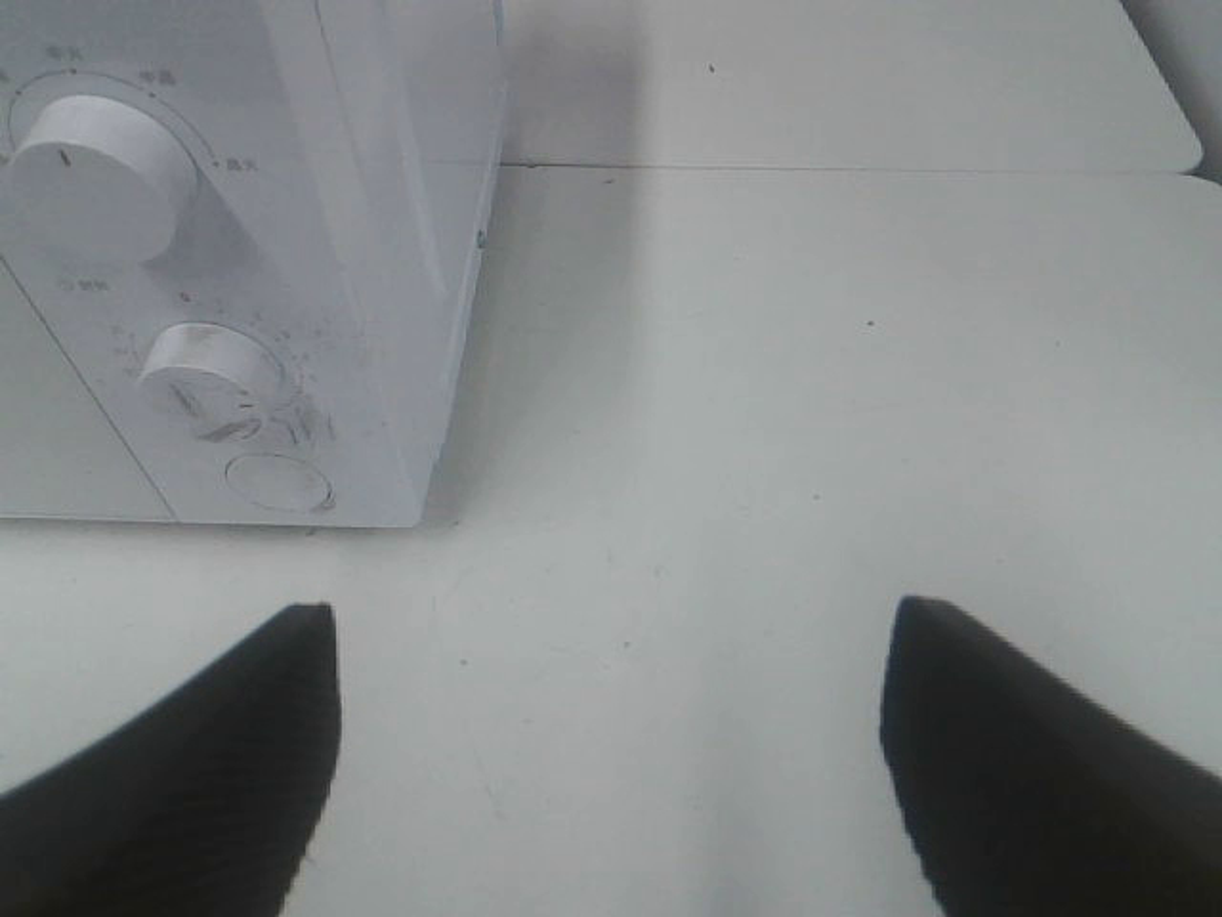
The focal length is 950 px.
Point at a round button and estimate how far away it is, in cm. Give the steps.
Location: (104, 182)
Endpoints: (67, 249), (137, 110)
Size in the image = √((137 − 67)² + (249 − 110)²) = 156 px
Physical size ≈ 3.9 cm
Distance from the camera = focal length × physical size ÷ size in the image = 950 × 3.9 ÷ 156 = 23.8 cm
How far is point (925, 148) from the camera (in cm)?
53.4
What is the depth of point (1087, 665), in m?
0.34
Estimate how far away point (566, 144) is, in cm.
54.2
